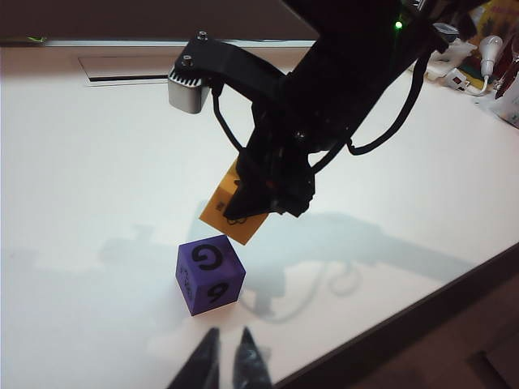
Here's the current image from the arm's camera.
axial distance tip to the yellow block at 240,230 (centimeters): 21.3
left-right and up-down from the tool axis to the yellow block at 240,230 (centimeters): left by 1.7; down by 11.1
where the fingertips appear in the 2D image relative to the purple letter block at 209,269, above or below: below
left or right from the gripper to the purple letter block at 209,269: left
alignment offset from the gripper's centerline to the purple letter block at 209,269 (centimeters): left by 4.6; down by 14.7
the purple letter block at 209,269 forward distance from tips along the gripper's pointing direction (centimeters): 20.1
